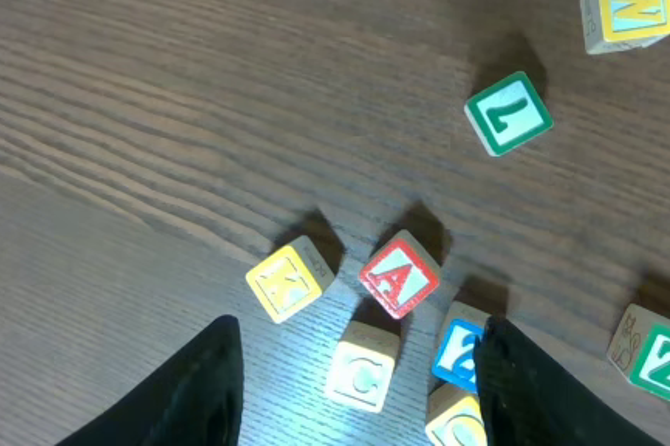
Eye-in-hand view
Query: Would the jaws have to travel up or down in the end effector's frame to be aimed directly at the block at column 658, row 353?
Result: down
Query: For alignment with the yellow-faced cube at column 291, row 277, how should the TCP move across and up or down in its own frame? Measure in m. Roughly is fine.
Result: left by 0.03 metres and down by 0.09 metres
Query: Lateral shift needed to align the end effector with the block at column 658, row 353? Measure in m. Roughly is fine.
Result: right by 0.14 metres
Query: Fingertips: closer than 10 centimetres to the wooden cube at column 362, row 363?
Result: no
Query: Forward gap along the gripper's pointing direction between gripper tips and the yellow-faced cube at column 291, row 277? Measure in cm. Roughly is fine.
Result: about 13 centimetres
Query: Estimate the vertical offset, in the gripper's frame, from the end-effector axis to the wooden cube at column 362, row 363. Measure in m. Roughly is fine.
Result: down by 0.12 metres
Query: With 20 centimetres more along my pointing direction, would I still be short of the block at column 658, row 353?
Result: no
